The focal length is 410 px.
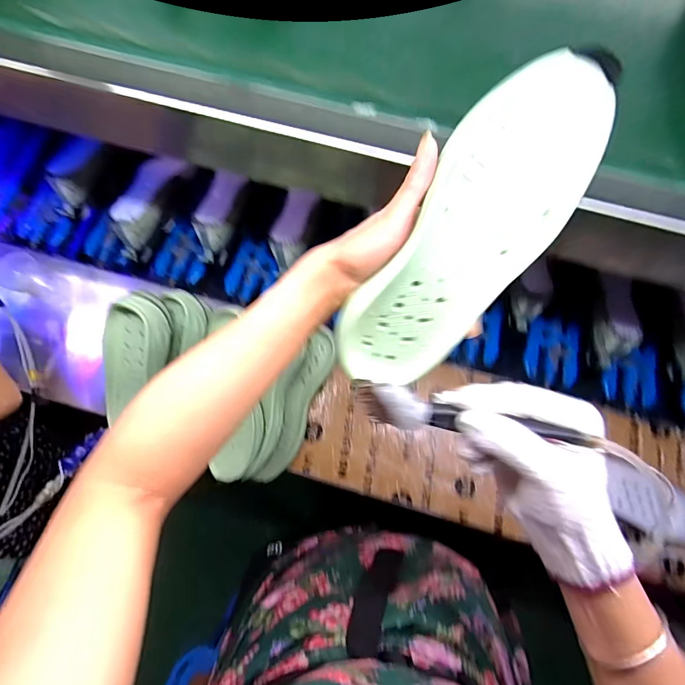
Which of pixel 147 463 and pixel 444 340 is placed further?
pixel 444 340

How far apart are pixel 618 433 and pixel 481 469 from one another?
0.474 metres

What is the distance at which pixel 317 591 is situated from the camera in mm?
440

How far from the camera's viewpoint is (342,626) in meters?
0.368

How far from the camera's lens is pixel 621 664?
0.885 ft

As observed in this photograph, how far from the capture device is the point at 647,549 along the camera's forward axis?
567 mm

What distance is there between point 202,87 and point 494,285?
306 mm

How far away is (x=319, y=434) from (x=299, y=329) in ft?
1.188

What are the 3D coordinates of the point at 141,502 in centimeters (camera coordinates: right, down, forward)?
(-12.8, 10.2, 25.8)

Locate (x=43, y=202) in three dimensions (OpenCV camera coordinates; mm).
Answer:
(-560, -263, 762)

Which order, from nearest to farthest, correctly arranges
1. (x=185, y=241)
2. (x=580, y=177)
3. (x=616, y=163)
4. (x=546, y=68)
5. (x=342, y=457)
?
(x=546, y=68) → (x=580, y=177) → (x=616, y=163) → (x=342, y=457) → (x=185, y=241)

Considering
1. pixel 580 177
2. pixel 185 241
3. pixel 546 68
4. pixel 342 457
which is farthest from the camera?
pixel 185 241

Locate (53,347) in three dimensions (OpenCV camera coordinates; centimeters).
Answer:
(-48.3, 0.8, 68.0)

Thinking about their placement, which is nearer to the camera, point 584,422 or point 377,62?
point 584,422

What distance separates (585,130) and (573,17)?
22.6cm

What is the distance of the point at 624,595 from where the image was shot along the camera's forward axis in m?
0.262

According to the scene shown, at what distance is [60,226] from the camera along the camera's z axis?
30.08 inches

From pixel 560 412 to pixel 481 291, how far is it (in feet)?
0.325

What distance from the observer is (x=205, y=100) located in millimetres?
363

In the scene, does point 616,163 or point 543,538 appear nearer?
point 543,538

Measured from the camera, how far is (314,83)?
358 mm

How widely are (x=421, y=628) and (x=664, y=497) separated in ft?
1.414

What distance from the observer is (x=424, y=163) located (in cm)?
26.2
